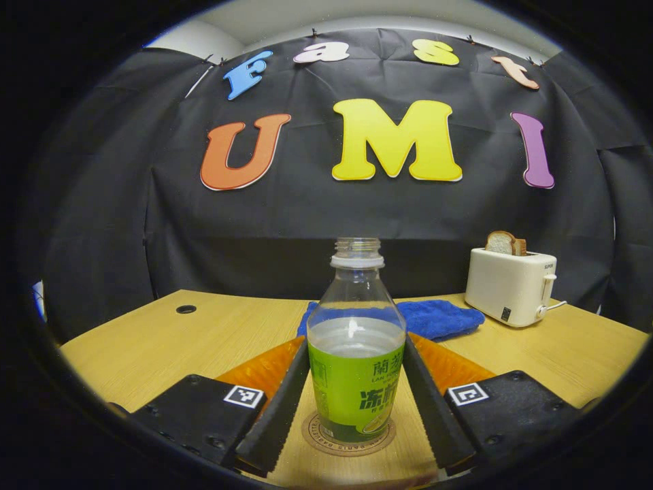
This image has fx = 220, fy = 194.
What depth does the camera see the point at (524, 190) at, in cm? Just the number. 39.6
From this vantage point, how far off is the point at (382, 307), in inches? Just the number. 4.2
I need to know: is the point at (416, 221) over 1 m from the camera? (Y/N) N
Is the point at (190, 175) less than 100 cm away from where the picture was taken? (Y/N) Y
